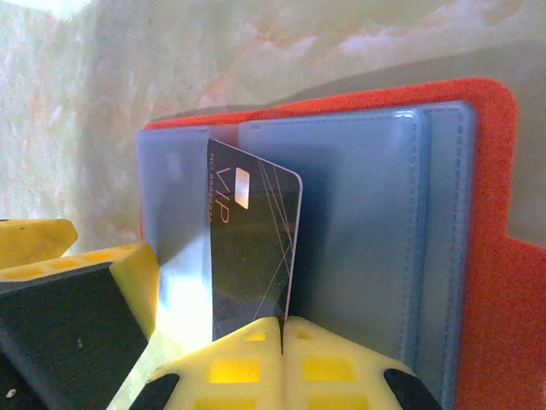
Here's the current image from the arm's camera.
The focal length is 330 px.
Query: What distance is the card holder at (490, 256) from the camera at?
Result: ~7.2 cm.
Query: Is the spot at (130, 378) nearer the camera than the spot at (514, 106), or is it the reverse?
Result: The spot at (514, 106).
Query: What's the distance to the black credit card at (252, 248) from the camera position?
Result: ~9.9 cm.
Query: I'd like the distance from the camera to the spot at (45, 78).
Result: ~24.1 cm.
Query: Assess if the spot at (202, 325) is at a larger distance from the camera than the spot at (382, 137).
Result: Yes.
